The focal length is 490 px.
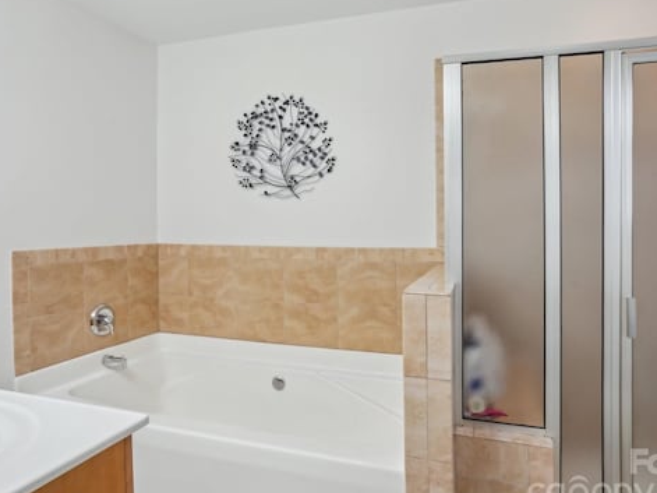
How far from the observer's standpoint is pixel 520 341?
1.73m

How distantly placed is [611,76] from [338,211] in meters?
1.45

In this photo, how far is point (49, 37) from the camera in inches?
91.6

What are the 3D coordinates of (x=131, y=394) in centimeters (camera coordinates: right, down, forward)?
(-110, 82, 277)

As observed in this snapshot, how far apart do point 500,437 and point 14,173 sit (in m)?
2.29

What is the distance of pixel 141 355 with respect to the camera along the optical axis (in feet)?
9.61

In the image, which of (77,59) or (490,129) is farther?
(77,59)

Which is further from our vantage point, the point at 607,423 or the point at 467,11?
the point at 467,11

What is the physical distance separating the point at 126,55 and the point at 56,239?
115 cm

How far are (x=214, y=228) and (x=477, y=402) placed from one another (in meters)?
1.84

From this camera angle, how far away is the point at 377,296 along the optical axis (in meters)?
2.65

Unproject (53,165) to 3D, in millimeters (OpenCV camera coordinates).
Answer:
(-1337, -395, 2377)

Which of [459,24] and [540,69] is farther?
[459,24]

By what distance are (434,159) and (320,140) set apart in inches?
25.0

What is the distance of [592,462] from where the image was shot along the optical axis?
1.69 m

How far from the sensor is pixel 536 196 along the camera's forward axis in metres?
1.69

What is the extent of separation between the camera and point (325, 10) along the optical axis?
2.52 meters

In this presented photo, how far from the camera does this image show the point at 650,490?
1650mm

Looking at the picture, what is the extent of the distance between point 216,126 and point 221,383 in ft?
5.00

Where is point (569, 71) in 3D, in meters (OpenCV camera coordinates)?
(0.81, -0.59, 1.64)

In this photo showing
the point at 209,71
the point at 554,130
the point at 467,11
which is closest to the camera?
the point at 554,130

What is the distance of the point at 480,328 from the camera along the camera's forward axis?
1770 millimetres

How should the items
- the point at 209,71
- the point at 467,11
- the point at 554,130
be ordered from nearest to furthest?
the point at 554,130 → the point at 467,11 → the point at 209,71
